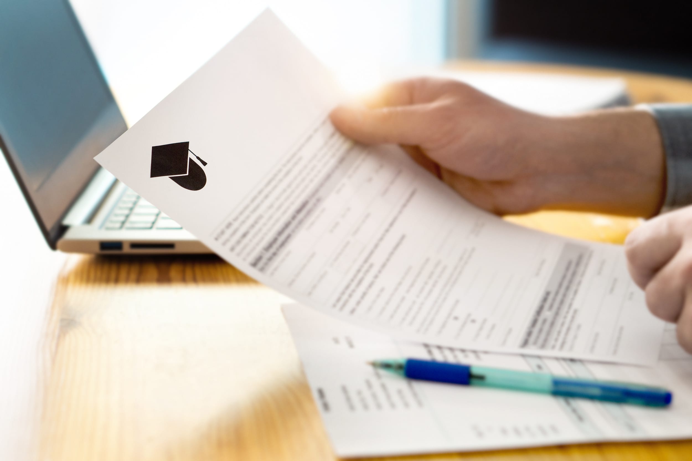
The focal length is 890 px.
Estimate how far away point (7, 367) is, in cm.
39.9
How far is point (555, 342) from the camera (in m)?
0.407
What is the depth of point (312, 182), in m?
0.442
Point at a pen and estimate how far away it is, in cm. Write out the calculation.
Pixel: (526, 381)
Edge pixels: (368, 363), (671, 398)
Apparent size = sqrt((671 - 368)**2 + (398 - 363)**2) = 305 px
Actual size ~ 13.0 cm
Depth = focal length * actual size / apparent size = 890 * 13.0 / 305 = 37.9 cm
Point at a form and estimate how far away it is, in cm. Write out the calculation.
Pixel: (366, 218)
Edge pixels: (150, 114), (652, 359)
Apparent size = sqrt((652 - 150)**2 + (359 - 114)**2) = 559 px
Actual size ~ 27.0 cm
Depth = focal length * actual size / apparent size = 890 * 27.0 / 559 = 43.0 cm
